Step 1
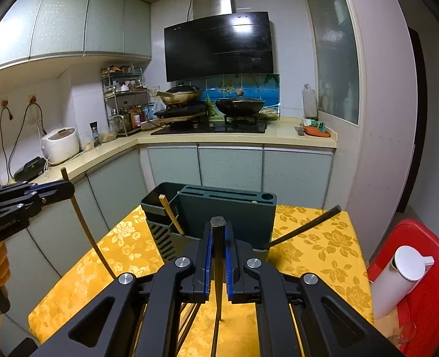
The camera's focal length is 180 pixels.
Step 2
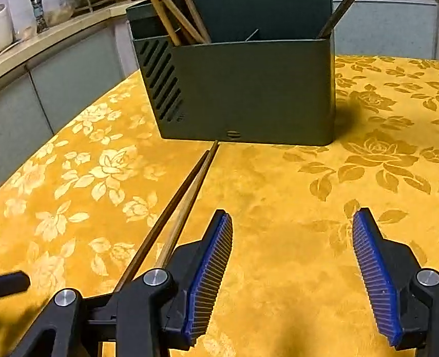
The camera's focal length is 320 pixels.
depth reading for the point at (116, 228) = 28 cm.
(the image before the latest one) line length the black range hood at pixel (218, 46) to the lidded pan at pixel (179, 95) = 49 cm.
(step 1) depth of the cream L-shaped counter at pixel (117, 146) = 96 cm.
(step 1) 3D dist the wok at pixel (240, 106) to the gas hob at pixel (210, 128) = 24 cm.
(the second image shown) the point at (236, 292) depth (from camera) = 20 cm.
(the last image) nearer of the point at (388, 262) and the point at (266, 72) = The point at (388, 262).
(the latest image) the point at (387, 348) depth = 15 cm.
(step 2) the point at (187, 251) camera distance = 10 cm.
